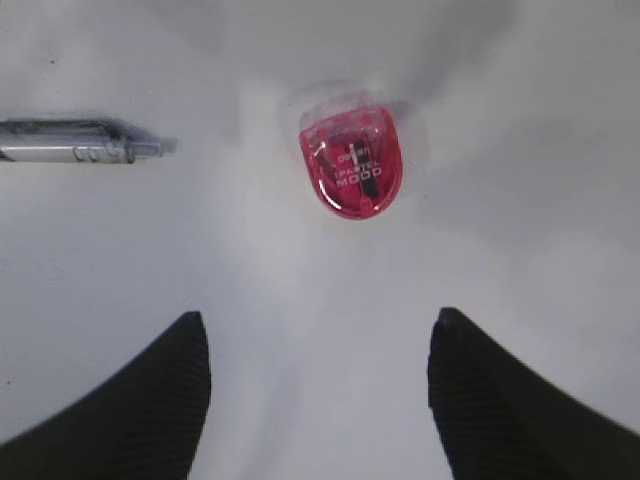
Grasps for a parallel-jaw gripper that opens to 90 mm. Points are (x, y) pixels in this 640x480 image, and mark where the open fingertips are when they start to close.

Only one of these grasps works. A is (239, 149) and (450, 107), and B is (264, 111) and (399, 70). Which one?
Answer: A

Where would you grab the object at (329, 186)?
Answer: [[281, 180], [422, 141]]

